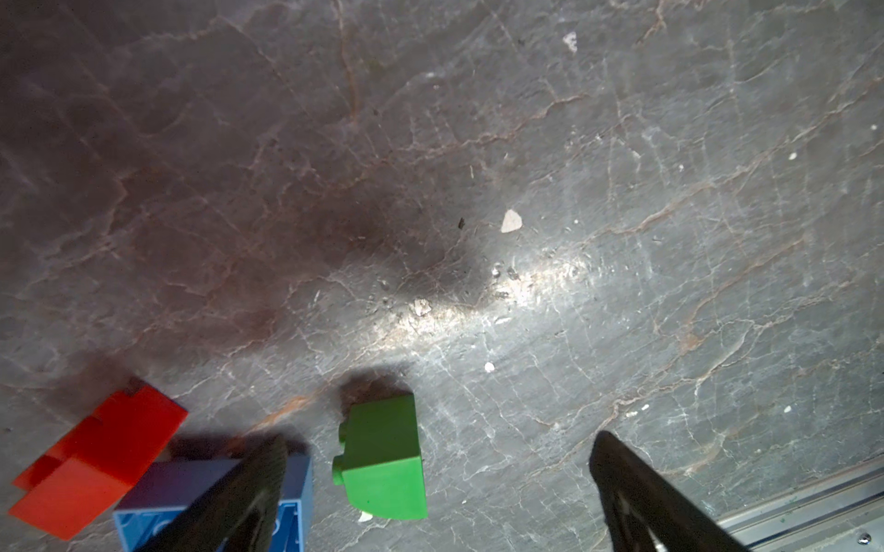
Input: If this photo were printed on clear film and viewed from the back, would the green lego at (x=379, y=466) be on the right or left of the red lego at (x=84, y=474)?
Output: Left
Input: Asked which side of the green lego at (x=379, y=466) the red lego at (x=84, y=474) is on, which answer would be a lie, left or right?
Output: Right
